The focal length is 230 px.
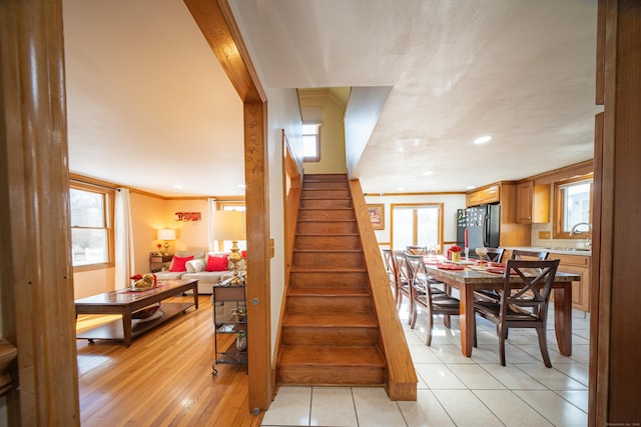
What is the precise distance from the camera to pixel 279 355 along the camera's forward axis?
1858 mm

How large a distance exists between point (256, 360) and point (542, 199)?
5545mm

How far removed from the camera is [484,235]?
16.2 ft

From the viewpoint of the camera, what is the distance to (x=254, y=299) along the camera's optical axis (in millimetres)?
1518

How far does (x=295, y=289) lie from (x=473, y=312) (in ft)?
5.73

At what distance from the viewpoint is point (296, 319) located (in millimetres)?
2105

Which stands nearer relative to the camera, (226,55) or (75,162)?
(226,55)

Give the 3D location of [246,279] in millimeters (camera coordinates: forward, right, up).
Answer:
(1526, -488, -438)

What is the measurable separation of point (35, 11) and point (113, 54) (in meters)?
1.43

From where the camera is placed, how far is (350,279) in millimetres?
2492

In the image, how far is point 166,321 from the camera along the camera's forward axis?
3.27m

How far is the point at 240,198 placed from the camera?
6.30m

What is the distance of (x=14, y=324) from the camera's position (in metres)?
0.34

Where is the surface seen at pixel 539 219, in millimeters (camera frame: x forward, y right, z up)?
(4348, 4132, -113)

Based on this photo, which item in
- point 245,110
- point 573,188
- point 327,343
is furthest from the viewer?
point 573,188

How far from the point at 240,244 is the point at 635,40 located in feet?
22.0

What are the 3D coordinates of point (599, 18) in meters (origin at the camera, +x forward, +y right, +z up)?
(0.69, 0.83, 0.58)

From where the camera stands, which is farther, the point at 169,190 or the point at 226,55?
the point at 169,190

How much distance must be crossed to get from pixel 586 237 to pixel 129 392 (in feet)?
20.6

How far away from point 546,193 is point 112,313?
702 cm

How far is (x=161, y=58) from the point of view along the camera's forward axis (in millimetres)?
1424

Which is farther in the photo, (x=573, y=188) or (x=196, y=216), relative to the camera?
(x=196, y=216)

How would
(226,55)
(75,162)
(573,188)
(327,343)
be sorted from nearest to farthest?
(226,55) < (327,343) < (75,162) < (573,188)
